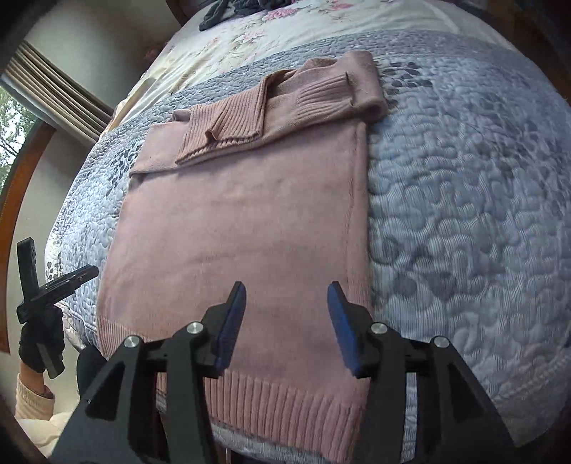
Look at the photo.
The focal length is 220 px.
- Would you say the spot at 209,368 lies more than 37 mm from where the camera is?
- Yes
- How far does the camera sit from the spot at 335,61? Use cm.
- The spot at 335,61 sits about 28.6 cm away.
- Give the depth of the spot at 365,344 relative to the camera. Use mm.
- Maybe 72 mm.
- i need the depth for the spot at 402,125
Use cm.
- It's about 20.1 cm away.
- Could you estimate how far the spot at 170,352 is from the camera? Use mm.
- Close to 62 mm.
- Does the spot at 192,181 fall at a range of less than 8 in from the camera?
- No
